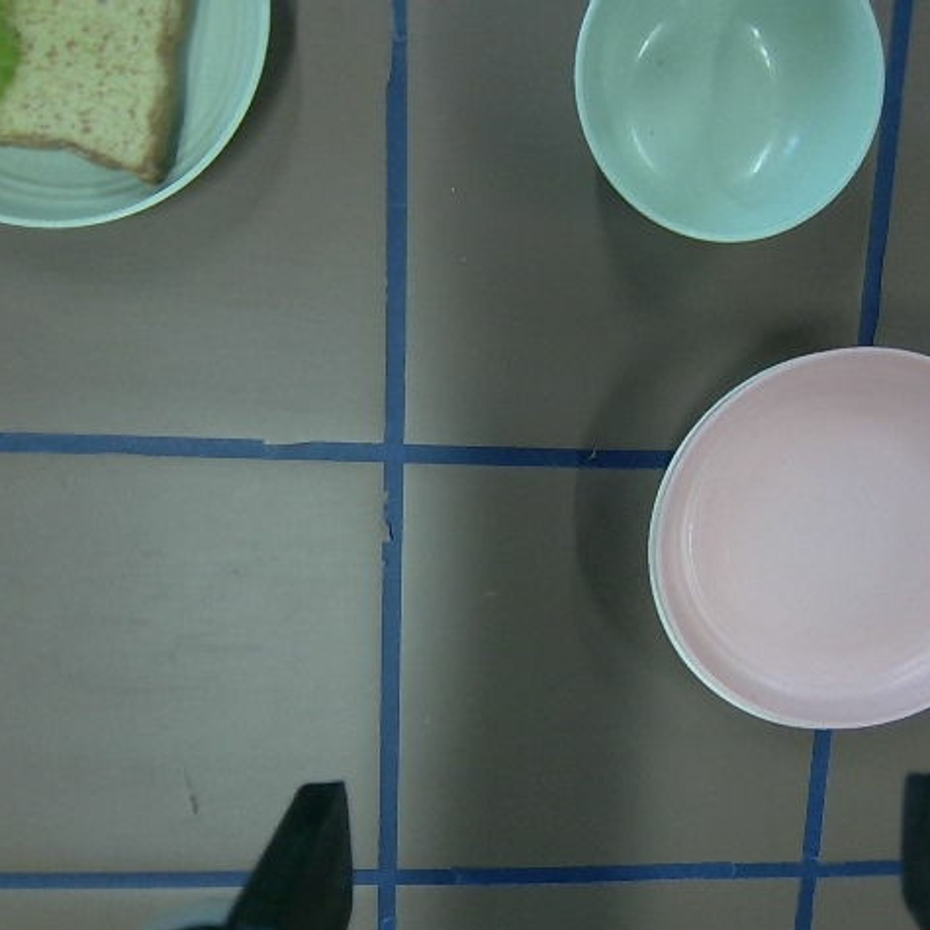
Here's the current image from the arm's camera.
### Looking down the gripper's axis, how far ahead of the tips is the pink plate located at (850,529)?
0.327 m along the approach axis.

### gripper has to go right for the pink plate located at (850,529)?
Yes.

